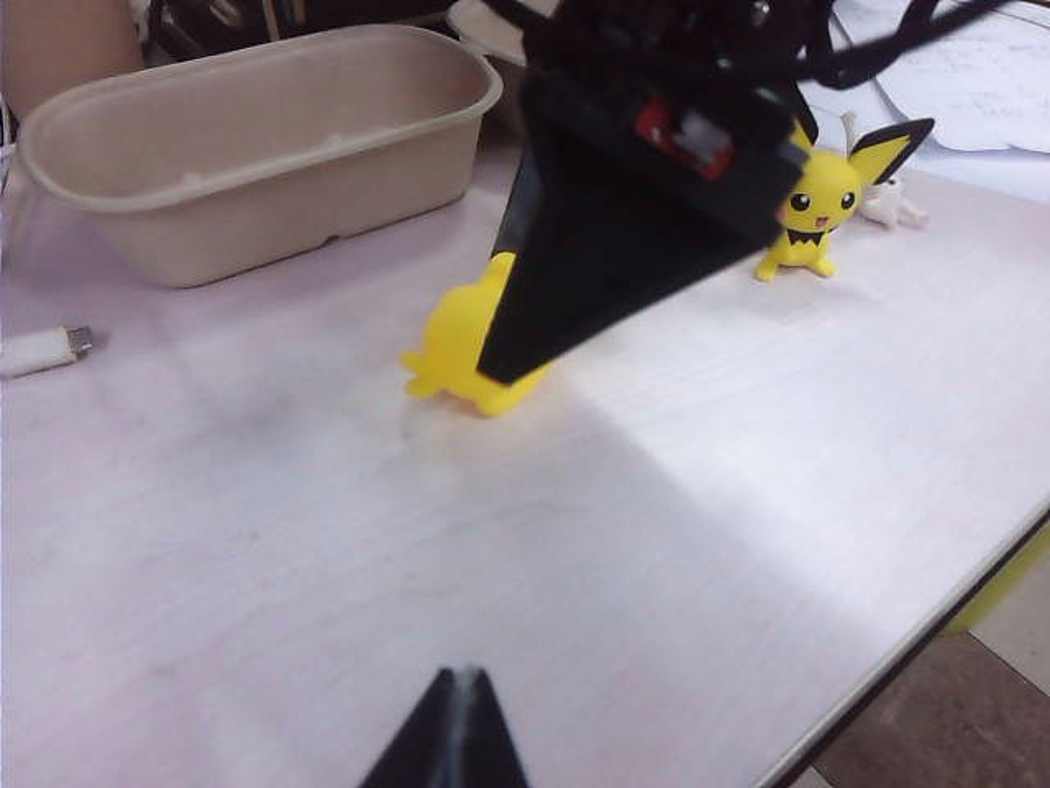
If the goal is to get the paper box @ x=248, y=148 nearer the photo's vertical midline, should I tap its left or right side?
Left

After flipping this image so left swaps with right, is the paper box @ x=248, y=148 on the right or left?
Right

